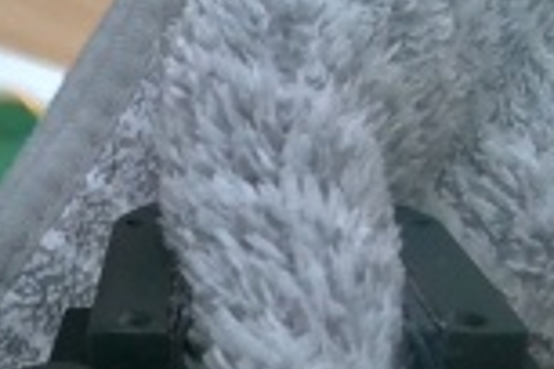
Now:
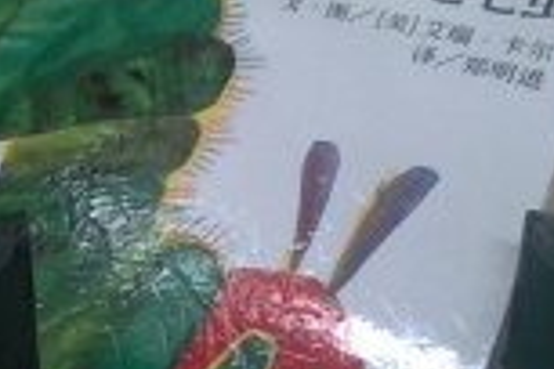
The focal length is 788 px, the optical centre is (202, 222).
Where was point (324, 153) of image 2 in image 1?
moved
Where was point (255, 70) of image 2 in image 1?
hidden
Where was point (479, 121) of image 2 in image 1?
hidden
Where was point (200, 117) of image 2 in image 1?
moved
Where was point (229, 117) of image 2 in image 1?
hidden
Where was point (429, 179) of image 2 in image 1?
moved
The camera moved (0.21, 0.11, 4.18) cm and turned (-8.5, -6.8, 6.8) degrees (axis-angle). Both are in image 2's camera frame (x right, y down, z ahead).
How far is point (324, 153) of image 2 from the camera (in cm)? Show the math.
Same point in image 1: it moved, so can't triangulate
Depth by eye ≈ 12.0 cm
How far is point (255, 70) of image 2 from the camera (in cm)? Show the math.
Same point in image 1: hidden, so can't triangulate
Depth by eye ≈ 13.1 cm
